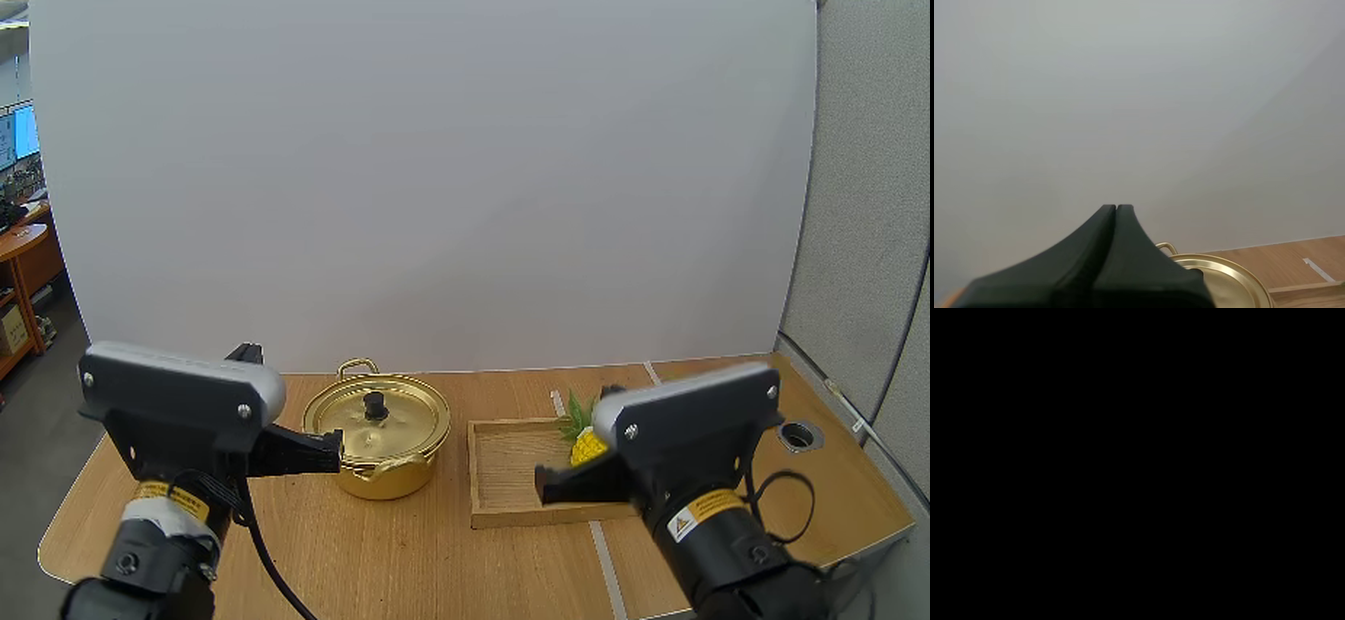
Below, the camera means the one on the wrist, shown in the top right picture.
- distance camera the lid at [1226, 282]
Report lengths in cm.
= 32.1
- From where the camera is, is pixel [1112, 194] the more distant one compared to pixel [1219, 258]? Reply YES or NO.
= YES
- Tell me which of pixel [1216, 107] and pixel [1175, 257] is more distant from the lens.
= pixel [1216, 107]
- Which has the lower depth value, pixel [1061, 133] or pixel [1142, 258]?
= pixel [1142, 258]
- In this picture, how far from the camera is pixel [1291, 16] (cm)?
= 43.6
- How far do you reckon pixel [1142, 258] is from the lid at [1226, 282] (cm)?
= 30.9
